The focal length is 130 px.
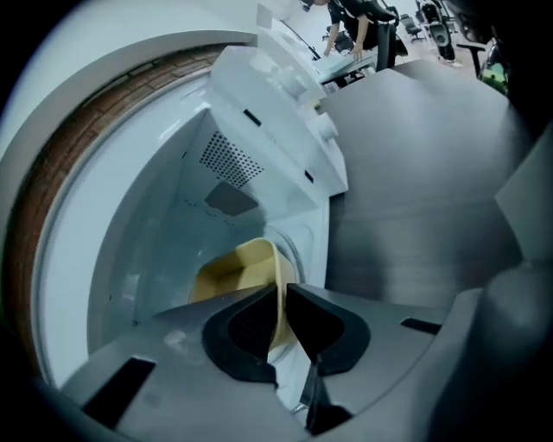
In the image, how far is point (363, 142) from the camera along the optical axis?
22.4 cm

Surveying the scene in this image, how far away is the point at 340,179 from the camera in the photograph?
7.34 inches

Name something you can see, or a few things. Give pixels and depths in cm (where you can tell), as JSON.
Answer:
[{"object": "container", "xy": [232, 270], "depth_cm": 17.2}, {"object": "glass plate", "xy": [295, 253]}]

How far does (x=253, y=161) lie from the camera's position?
0.12 metres

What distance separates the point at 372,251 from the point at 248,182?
0.576ft

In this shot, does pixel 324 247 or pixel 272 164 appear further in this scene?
pixel 324 247

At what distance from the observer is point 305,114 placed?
13.4 cm

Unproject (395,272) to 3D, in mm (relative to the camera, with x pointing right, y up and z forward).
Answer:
(132, -59, 113)

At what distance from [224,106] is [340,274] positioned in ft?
0.74

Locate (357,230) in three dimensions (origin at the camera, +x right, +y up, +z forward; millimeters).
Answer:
(111, -14, 169)

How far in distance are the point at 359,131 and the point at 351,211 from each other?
21.9cm

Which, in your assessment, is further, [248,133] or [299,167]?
[299,167]

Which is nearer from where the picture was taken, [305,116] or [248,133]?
[248,133]

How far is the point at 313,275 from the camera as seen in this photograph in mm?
151

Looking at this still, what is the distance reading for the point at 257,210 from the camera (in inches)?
7.99

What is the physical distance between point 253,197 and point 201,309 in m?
0.14

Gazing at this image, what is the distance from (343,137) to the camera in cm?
27.4

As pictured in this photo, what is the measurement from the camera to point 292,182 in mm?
145
